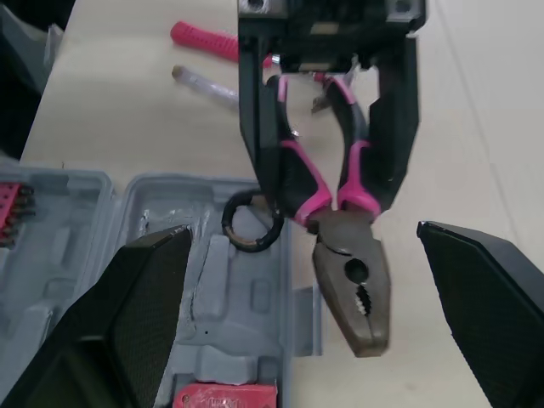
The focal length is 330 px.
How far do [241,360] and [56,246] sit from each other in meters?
0.148

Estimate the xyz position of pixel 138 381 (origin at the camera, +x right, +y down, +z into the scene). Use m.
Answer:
(-0.026, 0.035, 0.065)

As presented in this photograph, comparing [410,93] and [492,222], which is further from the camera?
[492,222]

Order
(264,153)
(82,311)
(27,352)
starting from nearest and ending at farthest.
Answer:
(82,311) < (264,153) < (27,352)

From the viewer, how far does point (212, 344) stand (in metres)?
0.216

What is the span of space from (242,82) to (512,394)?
0.424ft

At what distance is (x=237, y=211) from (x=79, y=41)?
25.0 cm

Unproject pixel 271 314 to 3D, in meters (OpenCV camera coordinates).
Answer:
(-0.002, 0.075, 0.226)

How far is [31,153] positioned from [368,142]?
0.266 meters

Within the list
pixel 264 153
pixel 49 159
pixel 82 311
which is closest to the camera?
pixel 82 311

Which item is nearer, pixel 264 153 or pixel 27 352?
pixel 264 153

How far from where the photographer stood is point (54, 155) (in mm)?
271

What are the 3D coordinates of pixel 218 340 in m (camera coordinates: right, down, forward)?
(-0.036, 0.089, 0.217)

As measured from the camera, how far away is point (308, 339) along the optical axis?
21.2cm

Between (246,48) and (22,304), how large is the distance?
215 mm

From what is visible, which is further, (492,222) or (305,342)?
(492,222)

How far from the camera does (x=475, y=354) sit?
74mm

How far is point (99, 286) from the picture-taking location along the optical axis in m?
0.064

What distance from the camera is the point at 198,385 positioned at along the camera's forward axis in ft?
0.638

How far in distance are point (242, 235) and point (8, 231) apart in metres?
0.158

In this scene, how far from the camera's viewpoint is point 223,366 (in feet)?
0.667

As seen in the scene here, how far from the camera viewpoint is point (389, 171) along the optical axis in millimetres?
141

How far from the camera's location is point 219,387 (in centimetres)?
19.3
